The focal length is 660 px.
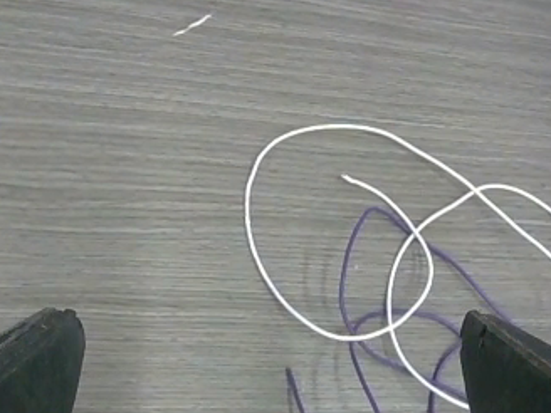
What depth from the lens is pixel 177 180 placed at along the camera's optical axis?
1.008 feet

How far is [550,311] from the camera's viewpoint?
1.087 ft

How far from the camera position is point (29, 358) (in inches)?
4.61

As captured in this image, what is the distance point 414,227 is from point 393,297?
3.9 centimetres

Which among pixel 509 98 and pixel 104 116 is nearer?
pixel 104 116

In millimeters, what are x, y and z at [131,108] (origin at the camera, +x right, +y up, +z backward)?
(-67, 46, -314)

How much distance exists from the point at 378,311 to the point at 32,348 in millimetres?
212

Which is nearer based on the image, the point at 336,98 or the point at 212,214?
the point at 212,214

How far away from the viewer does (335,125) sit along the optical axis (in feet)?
1.111

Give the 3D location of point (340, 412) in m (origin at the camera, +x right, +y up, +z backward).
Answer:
(0.029, -0.091, -0.287)

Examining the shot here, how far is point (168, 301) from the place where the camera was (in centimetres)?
28.6

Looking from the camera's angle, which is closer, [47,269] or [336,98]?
[47,269]

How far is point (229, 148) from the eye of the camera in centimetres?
32.0

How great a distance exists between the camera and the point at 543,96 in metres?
0.380

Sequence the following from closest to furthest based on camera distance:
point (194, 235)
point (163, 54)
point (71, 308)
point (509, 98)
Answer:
point (71, 308) → point (194, 235) → point (163, 54) → point (509, 98)

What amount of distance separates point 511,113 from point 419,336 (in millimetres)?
144

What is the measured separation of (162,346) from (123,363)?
17 millimetres

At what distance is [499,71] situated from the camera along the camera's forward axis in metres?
0.378

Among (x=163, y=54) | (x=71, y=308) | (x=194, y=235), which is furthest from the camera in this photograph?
(x=163, y=54)

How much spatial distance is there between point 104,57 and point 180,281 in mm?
115

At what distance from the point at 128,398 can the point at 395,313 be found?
12.8 cm

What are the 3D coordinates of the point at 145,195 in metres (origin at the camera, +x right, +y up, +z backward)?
(-0.059, 0.005, -0.301)

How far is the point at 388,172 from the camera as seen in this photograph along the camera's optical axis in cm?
33.7
